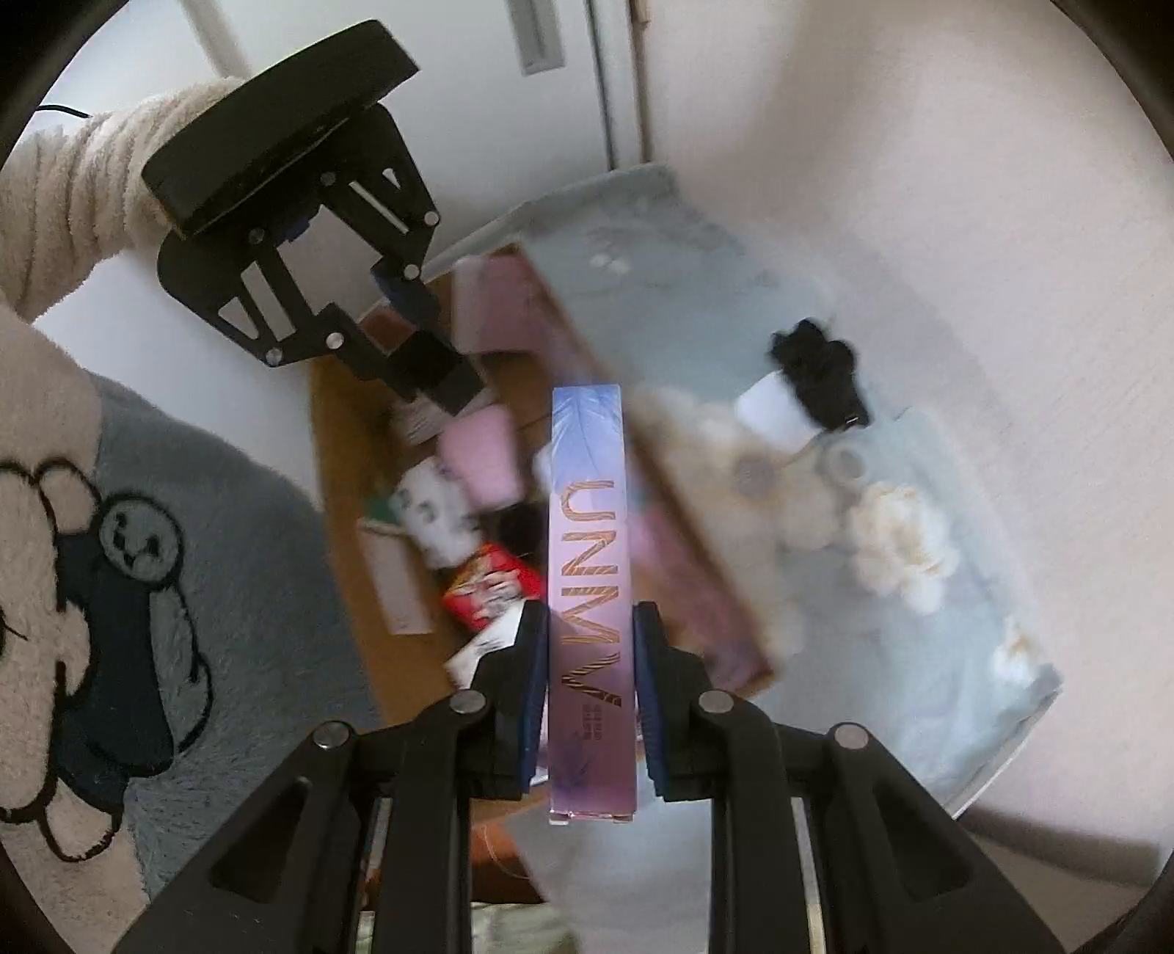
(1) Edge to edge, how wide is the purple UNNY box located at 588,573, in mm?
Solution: 22 mm
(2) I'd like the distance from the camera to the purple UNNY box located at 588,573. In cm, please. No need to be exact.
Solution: 12 cm
